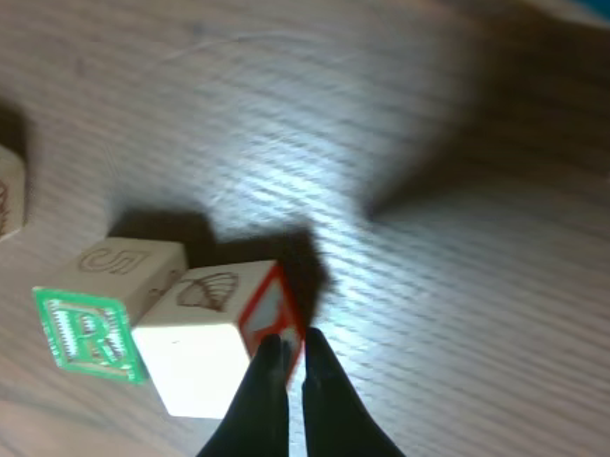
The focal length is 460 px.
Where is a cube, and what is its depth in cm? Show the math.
Pixel: (225, 307)
Endpoints: (151, 371), (293, 300)
Apparent size = √((293 - 151)² + (371 - 300)²) = 159 px
Actual size ≈ 4.1 cm
Distance = focal length · actual size / apparent size = 460 · 4.1 / 159 = 11.9 cm
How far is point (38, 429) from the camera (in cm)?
21.0
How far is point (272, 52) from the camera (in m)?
0.105
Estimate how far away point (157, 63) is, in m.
0.116
